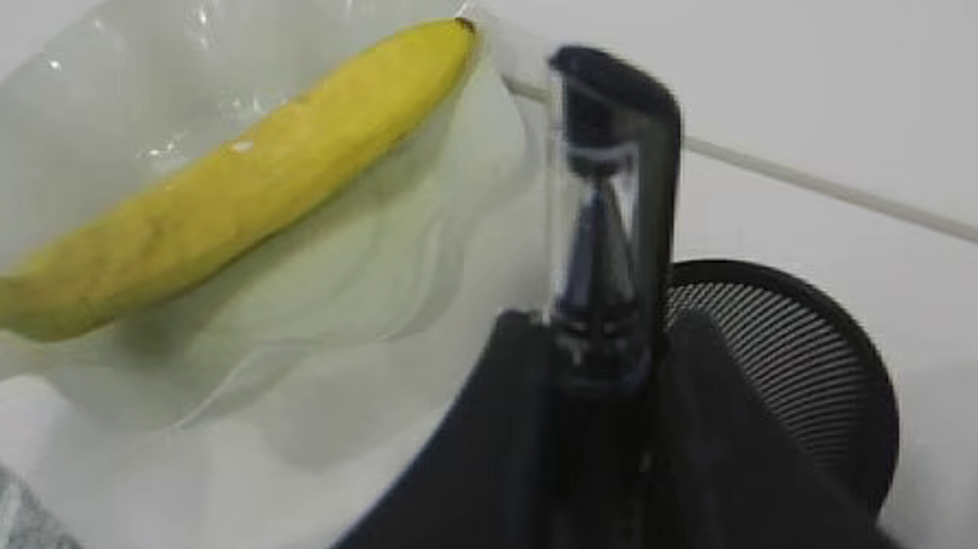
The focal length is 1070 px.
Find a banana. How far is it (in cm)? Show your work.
Pixel: (163, 239)
Edges: (3, 328), (469, 58)
Span in pixels = √((469 - 3)² + (328 - 58)²) = 539 px
Actual span ≈ 18.2 cm
Distance from the camera = focal length · actual span / span in pixels = 1070 · 18.2 / 539 = 36.1 cm
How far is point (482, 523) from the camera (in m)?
0.08
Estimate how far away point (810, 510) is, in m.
0.08
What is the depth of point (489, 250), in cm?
41.3
